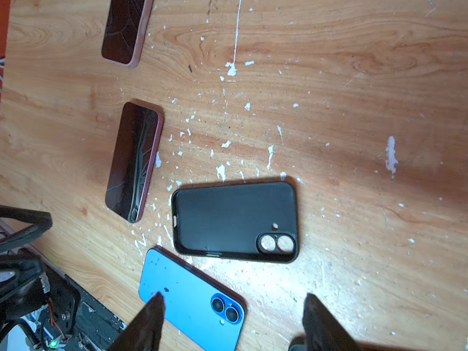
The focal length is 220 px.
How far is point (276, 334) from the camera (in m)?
0.221
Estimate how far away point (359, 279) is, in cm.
19.0
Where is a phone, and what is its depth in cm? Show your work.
Position in the image: (205, 311)
Edges: (144, 262), (239, 336)
Apparent size = √((239 - 144)² + (336 - 262)²) = 120 px
Real size ≈ 14.6 cm
Depth = focal length × real size / apparent size = 220 × 14.6 / 120 = 26.8 cm
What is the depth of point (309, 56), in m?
0.207
